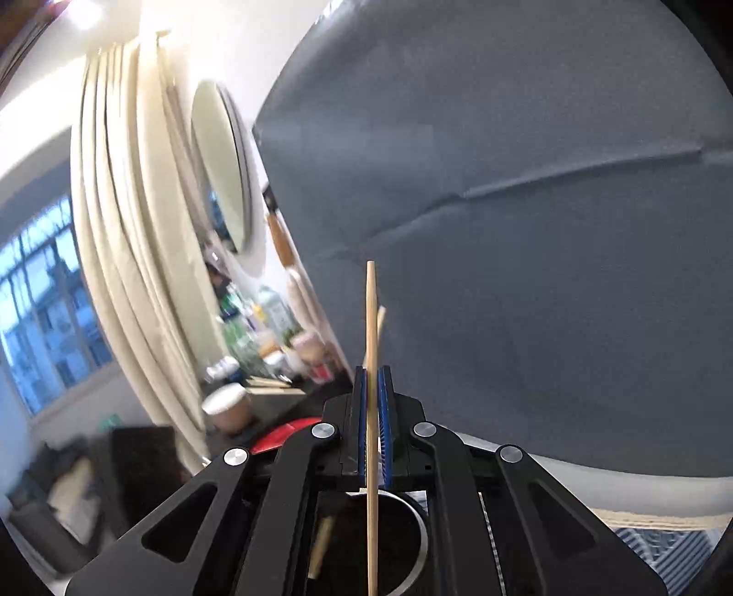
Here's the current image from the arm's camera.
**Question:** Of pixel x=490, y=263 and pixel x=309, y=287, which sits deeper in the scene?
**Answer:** pixel x=309, y=287

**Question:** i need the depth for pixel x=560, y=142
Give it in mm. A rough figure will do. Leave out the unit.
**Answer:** 134

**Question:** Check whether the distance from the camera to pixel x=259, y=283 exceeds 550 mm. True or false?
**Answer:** True.

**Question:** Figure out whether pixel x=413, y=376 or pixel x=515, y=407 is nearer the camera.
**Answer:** pixel x=515, y=407

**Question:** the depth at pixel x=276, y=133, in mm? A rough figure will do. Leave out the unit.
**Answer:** 401

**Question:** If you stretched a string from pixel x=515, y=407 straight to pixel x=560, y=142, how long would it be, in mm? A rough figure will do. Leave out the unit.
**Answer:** 269

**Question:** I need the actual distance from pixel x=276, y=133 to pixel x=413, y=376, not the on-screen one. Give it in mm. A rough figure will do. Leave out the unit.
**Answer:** 459

